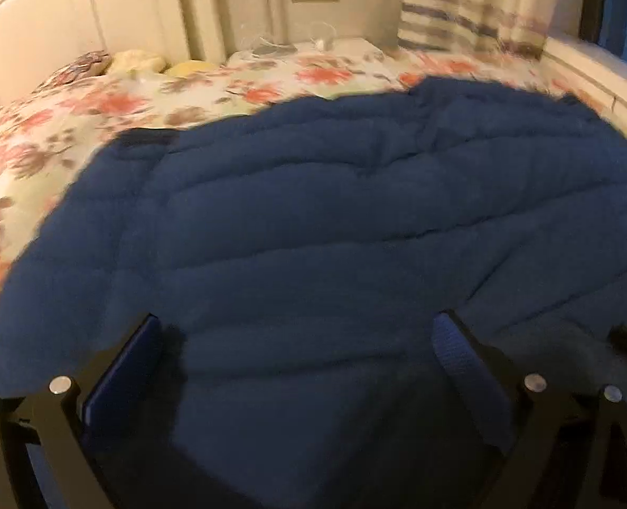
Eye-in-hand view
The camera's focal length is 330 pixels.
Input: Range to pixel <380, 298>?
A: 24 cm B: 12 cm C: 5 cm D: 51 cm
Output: B
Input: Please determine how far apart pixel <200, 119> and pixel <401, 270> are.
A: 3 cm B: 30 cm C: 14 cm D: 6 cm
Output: B
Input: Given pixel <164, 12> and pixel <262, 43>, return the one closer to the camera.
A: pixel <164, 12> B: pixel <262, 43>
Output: A
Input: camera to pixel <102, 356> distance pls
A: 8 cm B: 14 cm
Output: A
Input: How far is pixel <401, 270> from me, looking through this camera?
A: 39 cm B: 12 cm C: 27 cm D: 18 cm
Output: B
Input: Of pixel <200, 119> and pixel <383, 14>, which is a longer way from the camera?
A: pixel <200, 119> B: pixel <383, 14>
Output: B
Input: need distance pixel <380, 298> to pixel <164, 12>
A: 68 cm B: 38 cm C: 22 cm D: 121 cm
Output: D
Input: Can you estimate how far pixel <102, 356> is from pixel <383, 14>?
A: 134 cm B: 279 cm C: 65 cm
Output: A
